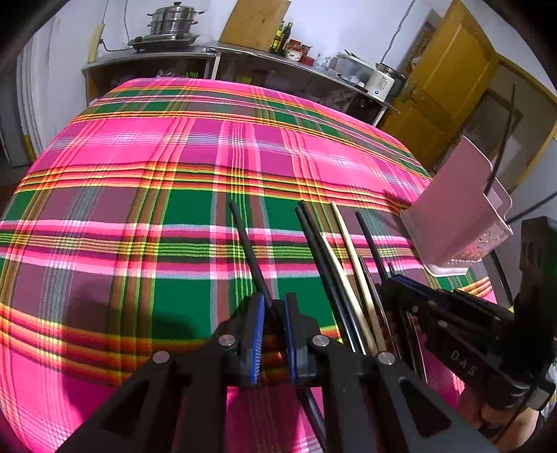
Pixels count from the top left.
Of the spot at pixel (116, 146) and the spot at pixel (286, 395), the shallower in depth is the spot at pixel (286, 395).
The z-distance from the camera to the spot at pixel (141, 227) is 12.7 cm.
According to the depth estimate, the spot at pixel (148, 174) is 15.3 cm from the camera.
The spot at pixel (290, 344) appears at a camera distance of 7.9 cm.
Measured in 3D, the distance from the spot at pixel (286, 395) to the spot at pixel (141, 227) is 14.2 cm.
